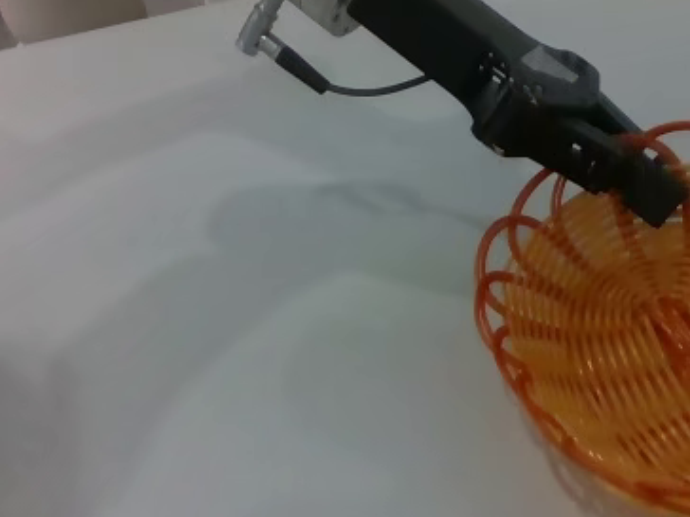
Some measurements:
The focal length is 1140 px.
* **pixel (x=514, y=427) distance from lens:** 40.0 centimetres.
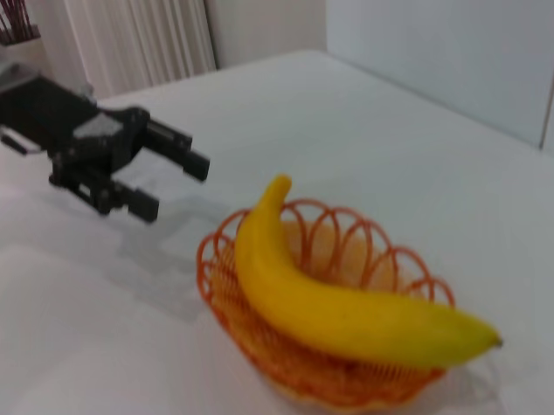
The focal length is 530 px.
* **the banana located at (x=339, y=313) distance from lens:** 27.4 centimetres.
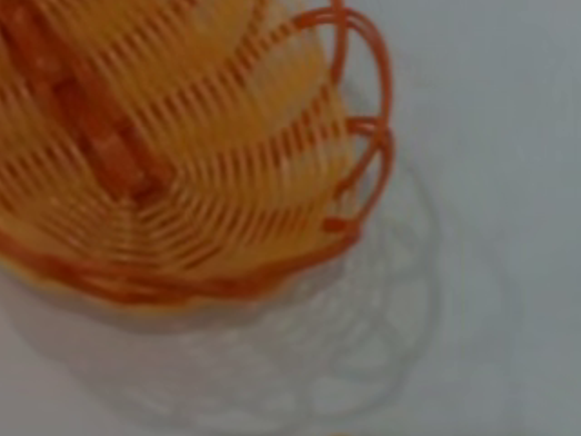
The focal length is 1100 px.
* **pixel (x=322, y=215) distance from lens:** 26.8 centimetres.
